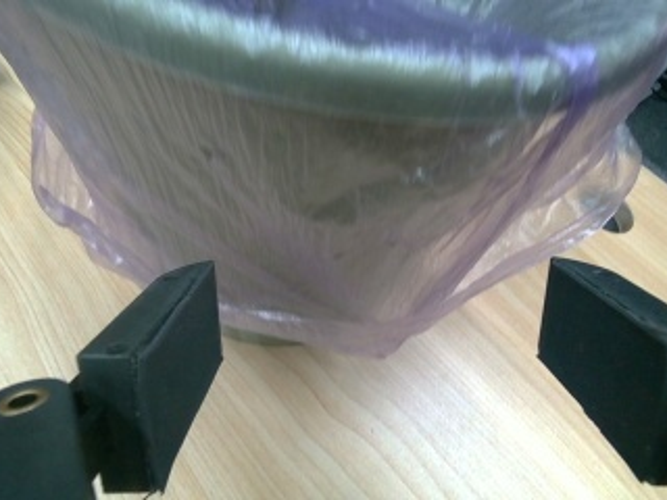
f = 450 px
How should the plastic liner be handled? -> Handle it gently, since the thin plastic could snag or tear.
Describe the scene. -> A bin lined with a thin, translucent purple plastic bag stands on a light wood-grain surface. The bag is folded over the rim and hangs down around the outside. Two black gripper fingers are in the foreground, one on each side.
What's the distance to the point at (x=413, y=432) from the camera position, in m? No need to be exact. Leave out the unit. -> 0.24
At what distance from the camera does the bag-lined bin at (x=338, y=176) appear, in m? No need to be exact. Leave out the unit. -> 0.10
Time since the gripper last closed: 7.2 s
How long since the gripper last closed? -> 7.2 seconds
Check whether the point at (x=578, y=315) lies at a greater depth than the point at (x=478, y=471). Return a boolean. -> false
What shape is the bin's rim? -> The rim is round.
